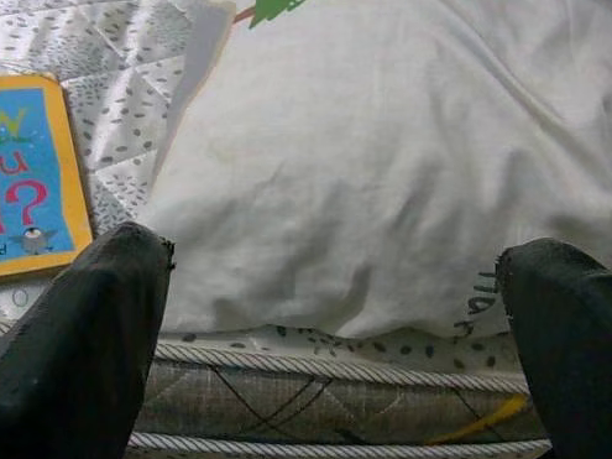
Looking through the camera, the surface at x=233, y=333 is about 12 inches away.
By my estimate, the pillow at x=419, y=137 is 10 inches from the camera.
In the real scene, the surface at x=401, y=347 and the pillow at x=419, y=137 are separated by 6 inches, point to point.
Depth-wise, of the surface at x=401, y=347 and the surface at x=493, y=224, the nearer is the surface at x=493, y=224.
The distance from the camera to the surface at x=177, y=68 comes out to 19 inches.
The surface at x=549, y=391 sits 3 inches from the camera.
